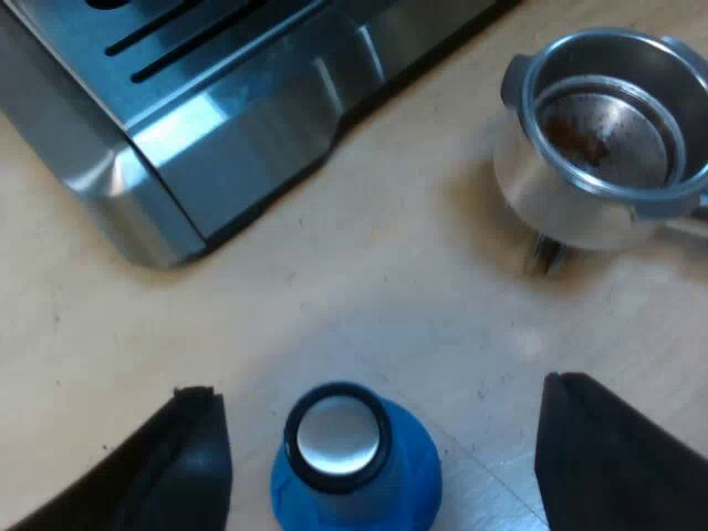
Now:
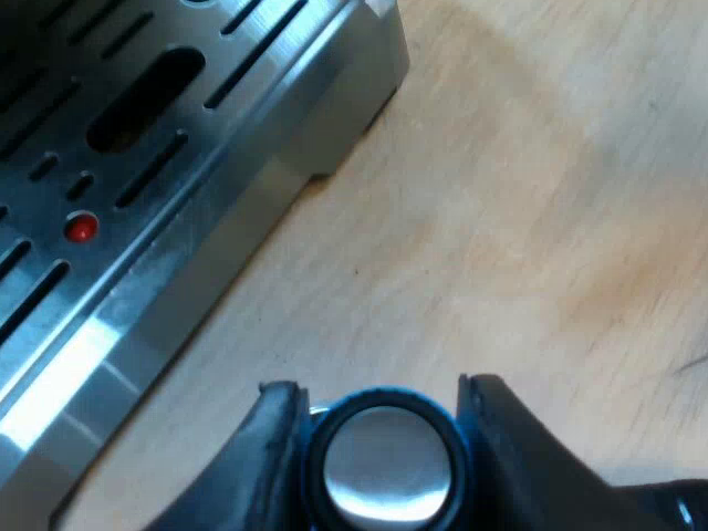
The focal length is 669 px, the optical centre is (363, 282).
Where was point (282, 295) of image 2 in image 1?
[554, 29]
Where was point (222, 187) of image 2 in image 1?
out of view
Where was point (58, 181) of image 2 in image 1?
out of view
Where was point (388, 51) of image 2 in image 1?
out of view
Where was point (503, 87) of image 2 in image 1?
out of view
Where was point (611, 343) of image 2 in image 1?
out of view
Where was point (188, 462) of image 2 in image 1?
[444, 136]
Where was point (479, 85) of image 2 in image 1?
out of view
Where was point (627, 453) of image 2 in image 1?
out of view
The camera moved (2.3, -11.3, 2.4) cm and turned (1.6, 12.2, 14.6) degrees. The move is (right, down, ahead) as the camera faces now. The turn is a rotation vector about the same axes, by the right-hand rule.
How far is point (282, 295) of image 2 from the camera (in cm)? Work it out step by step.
Same point in image 1: (554, 29)
Lens distortion: small
Corrected for the turn = (554, 29) rotated by (-1.6, -12.2, -14.6) degrees = (343, 36)
Parallax in y = 36 - 295 = -259 px
Pixels from centre = 36 - 282 = -246 px
Depth = (focal length * move down - pixels from centre * move ahead) / parallax = (669 * (-11.3) - (-246) * 2.4) / (-259) = (-7559.7 - (-590.4)) / (-259) = -6969.3 / (-259) = 26.9 cm
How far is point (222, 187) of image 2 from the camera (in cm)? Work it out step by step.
Same point in image 1: out of view, so can't triangulate
Depth ~ 22.9 cm
